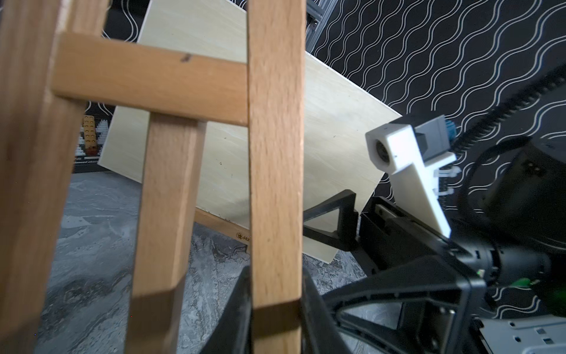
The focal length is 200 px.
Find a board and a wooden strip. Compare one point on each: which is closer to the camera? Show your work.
Board: pixel (201, 27), depth ≈ 28.4 cm
Wooden strip: pixel (110, 71), depth ≈ 7.0 cm
Comparison: 7.0 < 28.4
Closer to the camera: wooden strip
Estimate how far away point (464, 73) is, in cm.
51.0
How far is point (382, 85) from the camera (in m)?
0.64
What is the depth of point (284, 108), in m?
0.07
